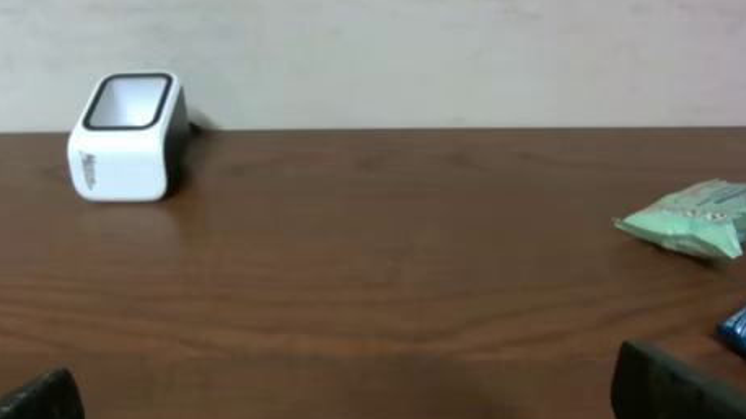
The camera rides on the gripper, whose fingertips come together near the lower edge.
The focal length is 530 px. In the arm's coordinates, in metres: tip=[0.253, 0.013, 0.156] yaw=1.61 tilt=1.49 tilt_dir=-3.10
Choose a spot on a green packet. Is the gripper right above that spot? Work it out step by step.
Green packet: pixel (712, 216)
Going straight down, the gripper lands: below the image
Gap right in the image ≈ 0.263 m
Gap up in the image ≈ 0.257 m
Image right, in the arm's axes = (cos(yaw), sin(yaw)) = (cos(1.61), sin(1.61)) = (-0.039, 0.999)
Image up, in the arm's axes = (-sin(yaw), cos(yaw)) = (-0.999, -0.039)
Move = gap right × image right + gap up × image up = 0.263 × (-0.039, 0.999) + 0.257 × (-0.999, -0.039) = (-0.267, 0.253) m
Goal = tip + move = (0.253, 0.013) + (-0.267, 0.253) = (-0.014, 0.266) m
Length of the move = √((-0.267)² + 0.253²) = 0.368 m
Lined up (within 0.02 m)? 0.368 ≥ 0.02, so no
